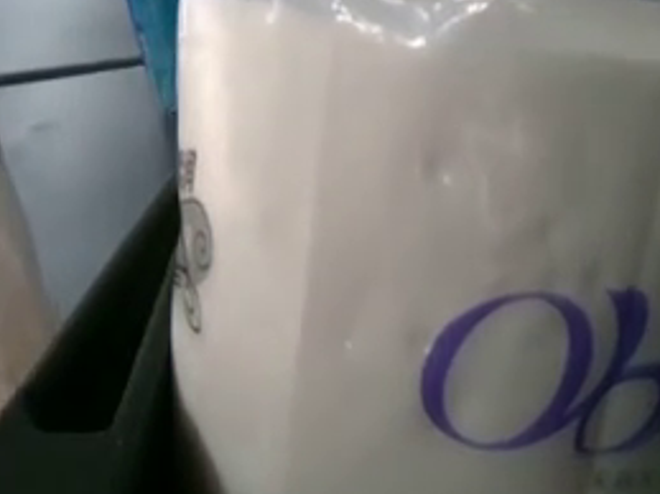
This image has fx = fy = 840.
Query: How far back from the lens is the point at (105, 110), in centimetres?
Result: Relative to the camera, the point at (105, 110) sits at a depth of 43.1cm.
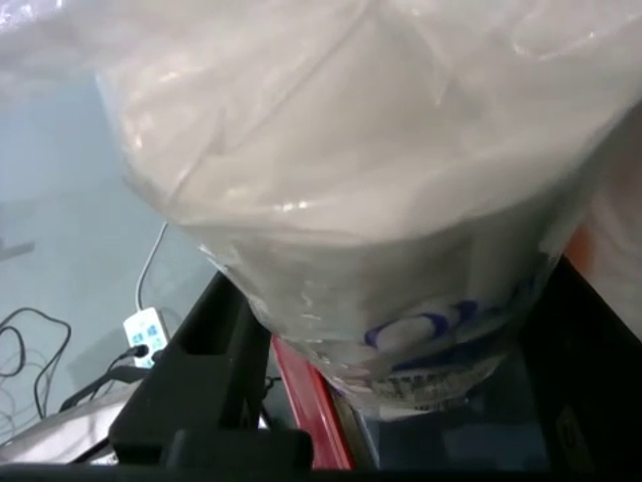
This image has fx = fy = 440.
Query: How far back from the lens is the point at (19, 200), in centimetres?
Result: Relative to the camera, the point at (19, 200) sits at a depth of 140.7cm.
